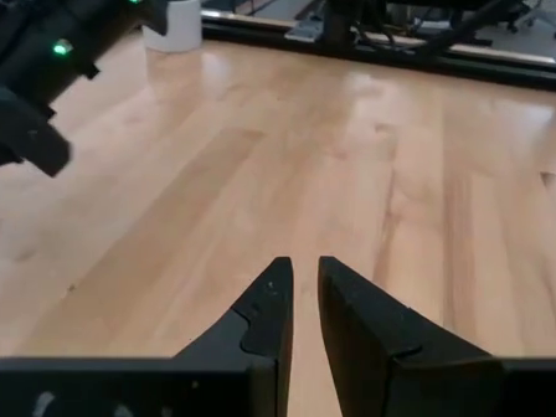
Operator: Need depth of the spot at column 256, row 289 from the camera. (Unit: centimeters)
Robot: About 8.4 cm.
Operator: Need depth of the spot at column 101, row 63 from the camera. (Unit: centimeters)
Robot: About 59.0 cm.
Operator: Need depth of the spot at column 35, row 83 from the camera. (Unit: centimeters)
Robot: About 24.2 cm.
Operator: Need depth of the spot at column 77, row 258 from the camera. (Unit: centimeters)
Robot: About 28.7 cm.
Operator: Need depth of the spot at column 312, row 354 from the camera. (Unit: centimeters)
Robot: About 24.0 cm.
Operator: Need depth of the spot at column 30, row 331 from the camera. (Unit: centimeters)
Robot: About 23.7 cm.
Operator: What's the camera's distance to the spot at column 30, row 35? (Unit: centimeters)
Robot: About 23.0 cm.
